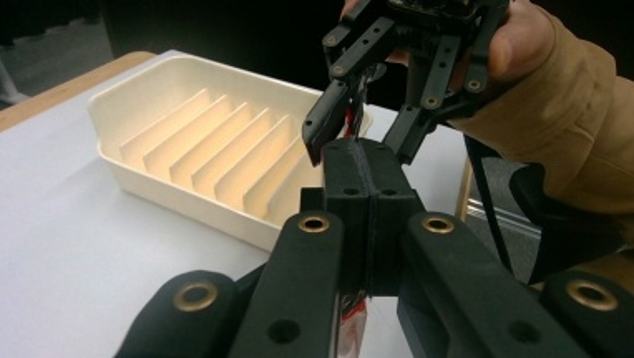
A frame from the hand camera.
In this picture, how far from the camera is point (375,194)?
8.6cm
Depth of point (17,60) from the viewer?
194.3cm
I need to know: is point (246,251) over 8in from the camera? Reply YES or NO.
YES
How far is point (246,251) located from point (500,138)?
23.1cm
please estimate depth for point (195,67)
39.9cm
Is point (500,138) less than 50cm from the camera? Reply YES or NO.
YES
